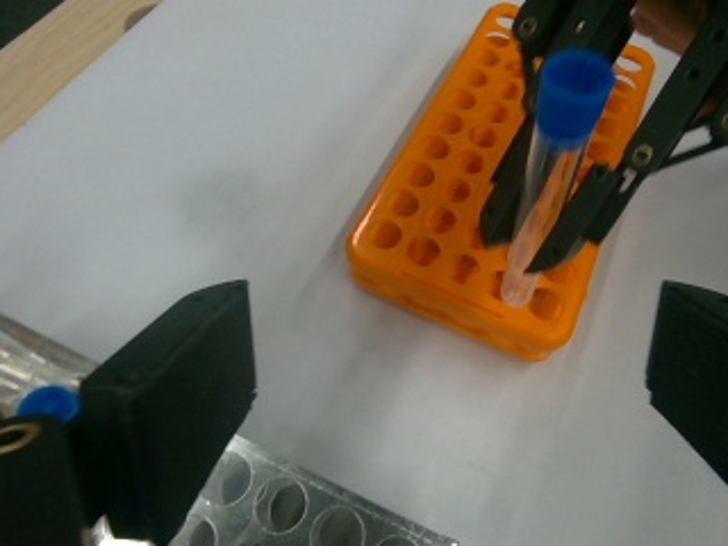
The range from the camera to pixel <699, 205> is 32.6 centimeters.
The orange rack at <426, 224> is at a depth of 26.9 centimeters.
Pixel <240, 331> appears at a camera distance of 9.2 centimeters.
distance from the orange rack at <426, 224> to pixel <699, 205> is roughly 21.0 centimeters
